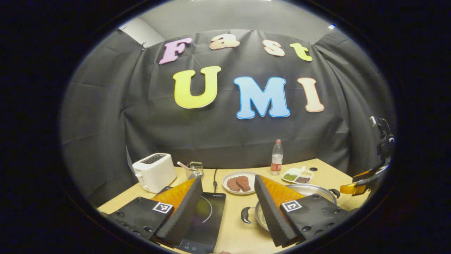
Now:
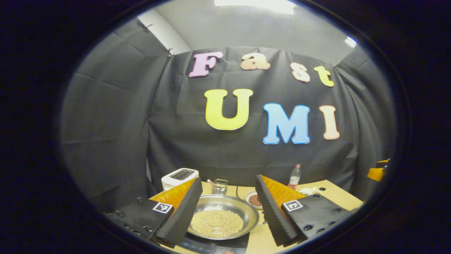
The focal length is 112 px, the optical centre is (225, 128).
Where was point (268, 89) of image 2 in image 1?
[238, 64]
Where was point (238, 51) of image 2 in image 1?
[208, 35]
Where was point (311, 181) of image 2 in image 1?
[298, 160]
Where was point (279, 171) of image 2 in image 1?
[260, 149]
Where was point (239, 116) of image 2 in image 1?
[208, 92]
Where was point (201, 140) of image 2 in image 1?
[172, 122]
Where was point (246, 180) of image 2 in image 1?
[224, 161]
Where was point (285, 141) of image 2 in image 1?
[262, 114]
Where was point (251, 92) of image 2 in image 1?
[218, 68]
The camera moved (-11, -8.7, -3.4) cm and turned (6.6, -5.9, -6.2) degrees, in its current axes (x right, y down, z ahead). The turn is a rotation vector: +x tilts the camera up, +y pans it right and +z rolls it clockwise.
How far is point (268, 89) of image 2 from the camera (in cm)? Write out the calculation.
Same point in image 1: (238, 64)
Lens distortion: too large to triangulate
Estimated depth ≈ 75.7 cm
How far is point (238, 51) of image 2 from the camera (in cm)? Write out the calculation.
Same point in image 1: (208, 35)
Lens distortion: too large to triangulate
Estimated depth ≈ 88.3 cm
